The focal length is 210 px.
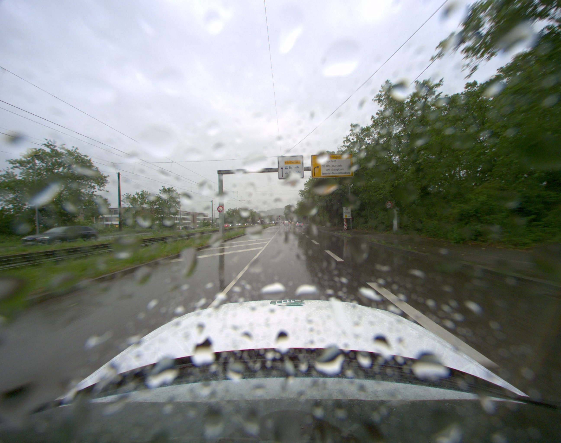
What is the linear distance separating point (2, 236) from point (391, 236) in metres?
47.5

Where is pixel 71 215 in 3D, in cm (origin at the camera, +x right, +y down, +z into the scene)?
(-3278, -74, 3231)

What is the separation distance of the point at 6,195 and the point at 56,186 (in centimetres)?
636

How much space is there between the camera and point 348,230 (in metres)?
28.9

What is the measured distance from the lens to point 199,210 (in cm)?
1844

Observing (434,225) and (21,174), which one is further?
(21,174)

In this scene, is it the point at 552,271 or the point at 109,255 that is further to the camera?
the point at 109,255

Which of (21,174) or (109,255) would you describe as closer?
(109,255)

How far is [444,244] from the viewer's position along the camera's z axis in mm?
10786

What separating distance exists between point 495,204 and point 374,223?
12.7 meters

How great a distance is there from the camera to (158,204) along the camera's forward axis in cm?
5013

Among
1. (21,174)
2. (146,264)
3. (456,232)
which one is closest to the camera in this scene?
(146,264)

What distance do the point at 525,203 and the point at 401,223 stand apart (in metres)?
8.32

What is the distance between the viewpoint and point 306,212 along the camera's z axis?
61.5ft

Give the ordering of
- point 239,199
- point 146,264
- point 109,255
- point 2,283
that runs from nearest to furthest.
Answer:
point 2,283 → point 146,264 → point 109,255 → point 239,199

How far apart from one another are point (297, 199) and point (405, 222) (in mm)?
9236

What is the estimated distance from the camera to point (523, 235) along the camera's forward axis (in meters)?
9.07

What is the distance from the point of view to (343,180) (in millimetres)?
18299

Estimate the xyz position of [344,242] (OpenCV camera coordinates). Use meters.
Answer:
(8.16, 2.96, 28.43)

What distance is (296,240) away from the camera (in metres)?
18.8

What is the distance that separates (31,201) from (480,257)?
43942 mm

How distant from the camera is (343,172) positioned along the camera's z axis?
18277mm

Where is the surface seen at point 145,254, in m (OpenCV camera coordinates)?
(-5.01, 1.21, 7.60)
